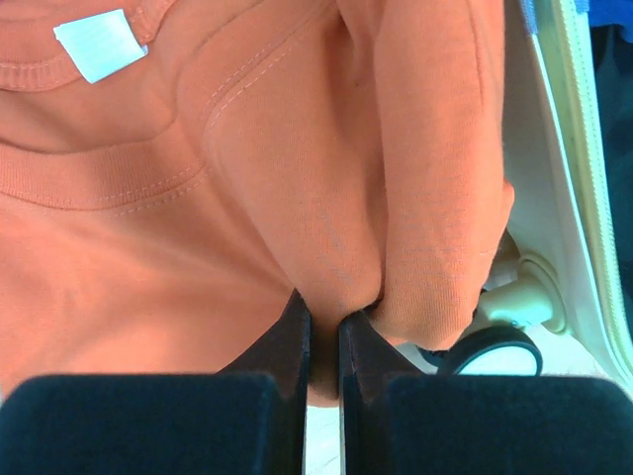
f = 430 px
measured depth of the point at 80,250 (cm) ... 19.8
lens-to-point at 357,88 distance (cm) ... 13.5
camera range to the point at 473,271 (cm) ... 11.7
the point at 226,293 vs the point at 499,209 depth delta (cm) ... 6.3
the point at 436,39 vs the point at 120,76 nearer camera ... point at 436,39
